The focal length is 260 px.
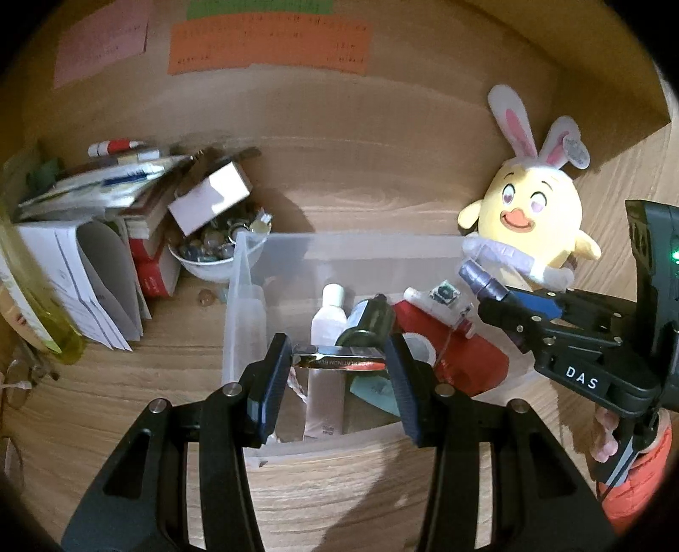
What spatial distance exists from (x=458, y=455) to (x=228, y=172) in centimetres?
23.3

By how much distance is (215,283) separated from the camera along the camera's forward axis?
0.24 m

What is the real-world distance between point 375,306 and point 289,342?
0.10 m

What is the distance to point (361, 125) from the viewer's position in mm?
256

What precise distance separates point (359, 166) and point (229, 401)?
0.28 meters

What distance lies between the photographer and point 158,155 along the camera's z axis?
17.6 cm

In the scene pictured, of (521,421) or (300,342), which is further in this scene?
(300,342)

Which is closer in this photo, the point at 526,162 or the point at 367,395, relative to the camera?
the point at 367,395

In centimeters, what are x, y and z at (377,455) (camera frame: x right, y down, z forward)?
(2.8, 13.1, 15.4)

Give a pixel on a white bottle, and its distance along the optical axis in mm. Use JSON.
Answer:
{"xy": [329, 314], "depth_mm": 221}

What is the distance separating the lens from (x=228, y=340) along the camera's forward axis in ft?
0.41

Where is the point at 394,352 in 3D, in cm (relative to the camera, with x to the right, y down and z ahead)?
(2.3, 3.2, 10.2)

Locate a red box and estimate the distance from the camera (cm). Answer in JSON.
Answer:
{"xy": [458, 361], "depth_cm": 19.3}

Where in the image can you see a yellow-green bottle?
[38, 306]

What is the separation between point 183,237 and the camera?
0.21 m

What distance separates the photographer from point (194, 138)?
0.22 metres

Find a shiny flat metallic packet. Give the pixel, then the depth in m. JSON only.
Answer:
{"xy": [340, 360], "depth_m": 0.128}

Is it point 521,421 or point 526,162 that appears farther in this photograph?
point 526,162

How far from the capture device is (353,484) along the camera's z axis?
13.5 centimetres

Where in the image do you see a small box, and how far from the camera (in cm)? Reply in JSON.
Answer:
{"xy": [212, 195], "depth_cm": 19.9}

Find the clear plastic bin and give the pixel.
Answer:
(246,297)

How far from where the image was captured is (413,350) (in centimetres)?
19.7

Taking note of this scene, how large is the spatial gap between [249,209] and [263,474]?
24.3 centimetres
